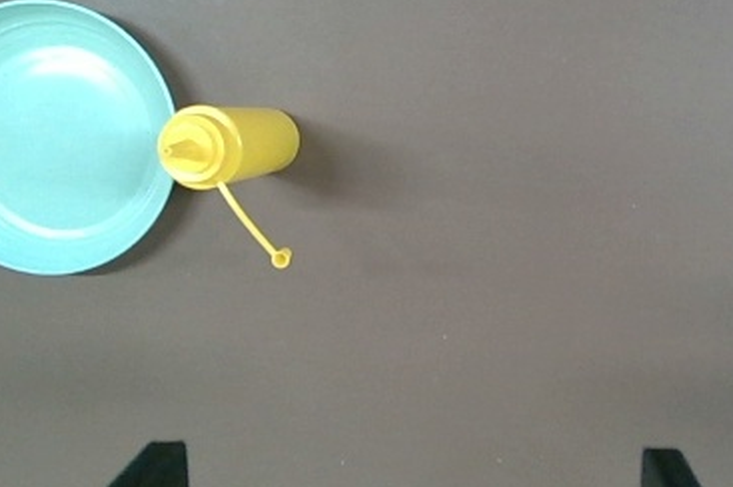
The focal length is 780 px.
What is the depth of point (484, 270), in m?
0.578
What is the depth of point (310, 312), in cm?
58.5
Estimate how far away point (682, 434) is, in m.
0.587
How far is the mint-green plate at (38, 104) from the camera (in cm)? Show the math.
Real size ≈ 19.7 cm
Edges: (36, 272), (43, 0)
Apparent size = sqrt((43 - 36)^2 + (272 - 0)^2) = 272 px
Distance = focal length * real size / apparent size = 780 * 19.7 / 272 = 56.5 cm
